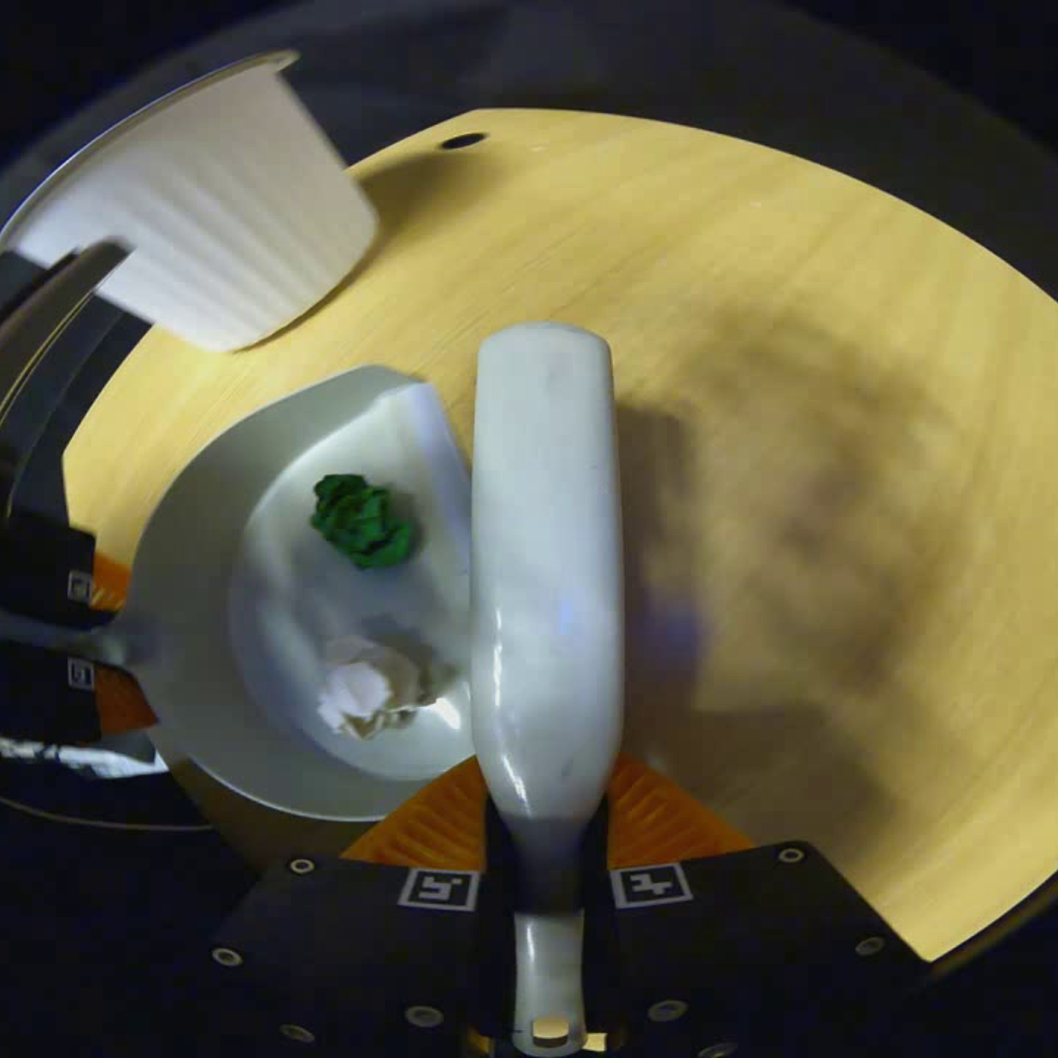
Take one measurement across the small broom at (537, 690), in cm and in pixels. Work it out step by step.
Physical size ≈ 3.6 cm
Edge pixels: (472, 690), (622, 690)
Apparent size = 622 - 472 = 150 px
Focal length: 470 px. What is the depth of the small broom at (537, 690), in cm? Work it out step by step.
Depth = focal length * physical size / apparent size = 470 * 3.6 / 150 = 11.3 cm
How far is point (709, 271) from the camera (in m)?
0.208
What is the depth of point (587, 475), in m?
0.111
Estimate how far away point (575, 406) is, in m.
0.114
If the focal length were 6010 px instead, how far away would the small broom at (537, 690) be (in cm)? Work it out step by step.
Depth = focal length * physical size / apparent size = 6010 * 3.6 / 150 = 144.2 cm
